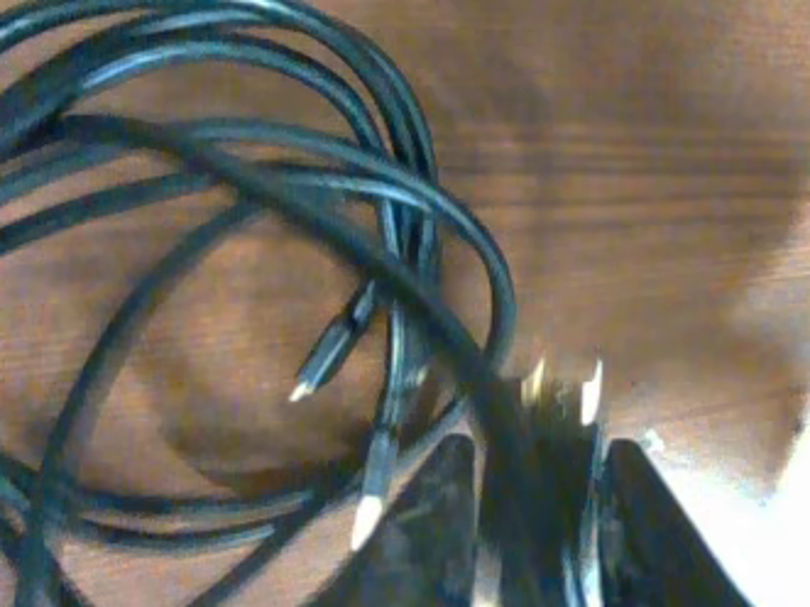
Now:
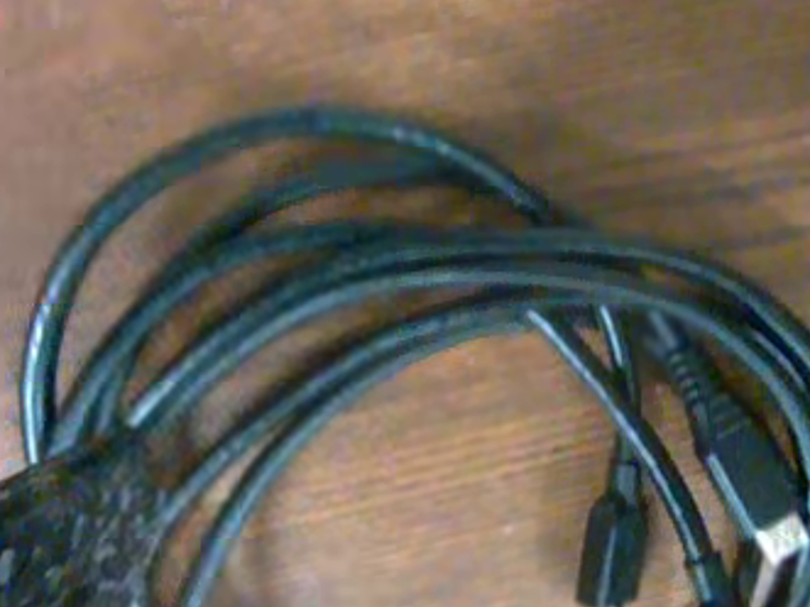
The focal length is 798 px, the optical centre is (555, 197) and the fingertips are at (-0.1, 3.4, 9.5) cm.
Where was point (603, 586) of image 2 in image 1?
[316, 371]
